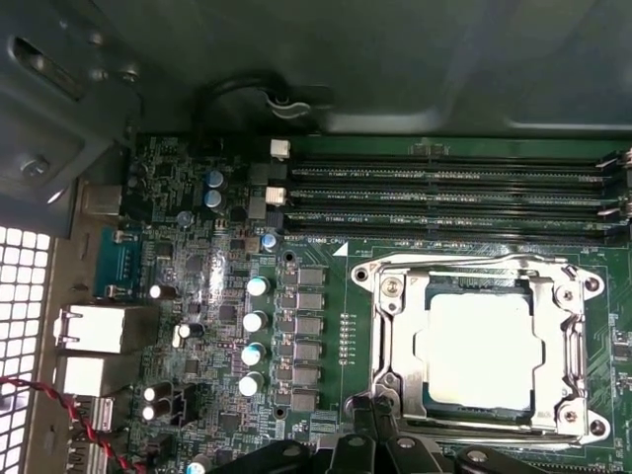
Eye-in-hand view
Let me know the depth of pixel (314,239).
173 mm

Tell me the distance between the camera and pixel (434,220).
168 mm

Is the camera more than 330 mm away from pixel (518,144)? Return a boolean.
false

Compute the depth of pixel (428,346) in camera coordinates.
156 mm

What's the camera depth reading for pixel (257,292)?
165 mm

i need the depth for pixel (141,43)
122 mm

